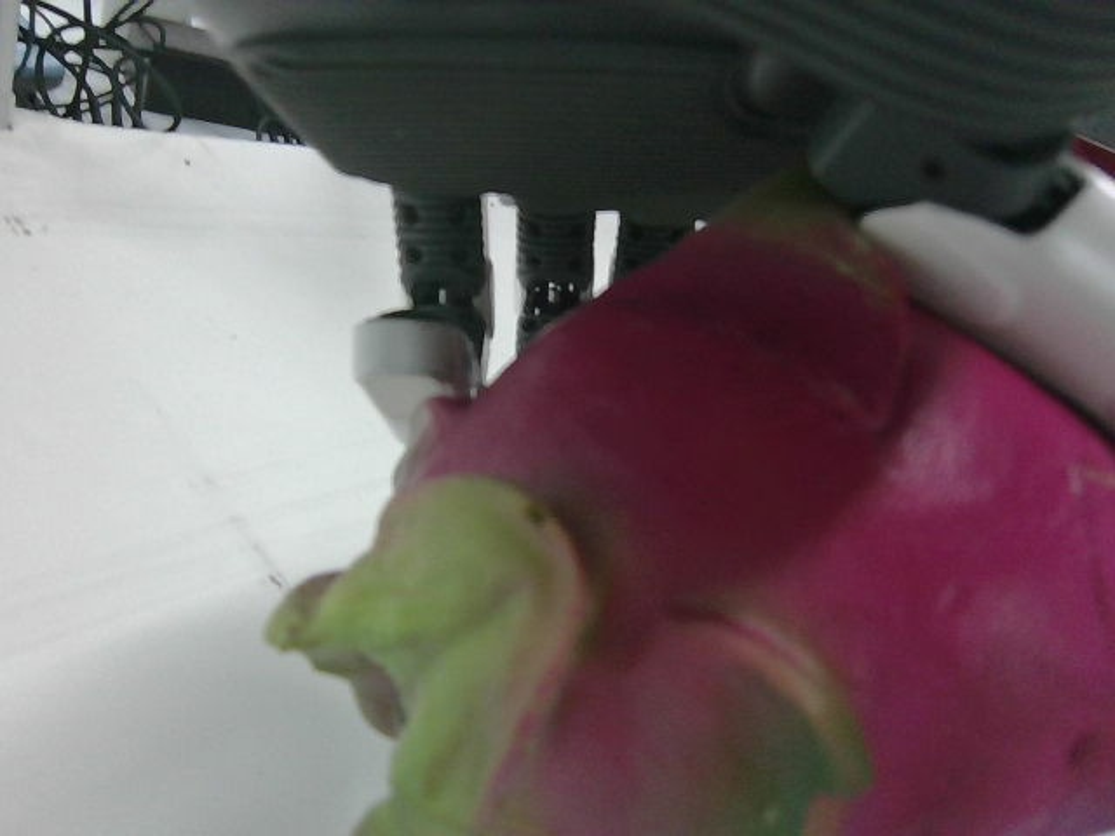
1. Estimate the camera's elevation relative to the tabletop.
It's 281 mm up.
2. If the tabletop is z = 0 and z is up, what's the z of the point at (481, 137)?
Its height is 256 mm.
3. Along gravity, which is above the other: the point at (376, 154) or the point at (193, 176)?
It's the point at (376, 154).
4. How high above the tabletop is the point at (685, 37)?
It's 275 mm up.
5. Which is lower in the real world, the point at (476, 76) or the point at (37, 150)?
It's the point at (37, 150).
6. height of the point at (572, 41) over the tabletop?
Its height is 270 mm.
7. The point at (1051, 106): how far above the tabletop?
Its height is 285 mm.
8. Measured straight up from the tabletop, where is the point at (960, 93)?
Its height is 282 mm.
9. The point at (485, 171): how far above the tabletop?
Its height is 252 mm.
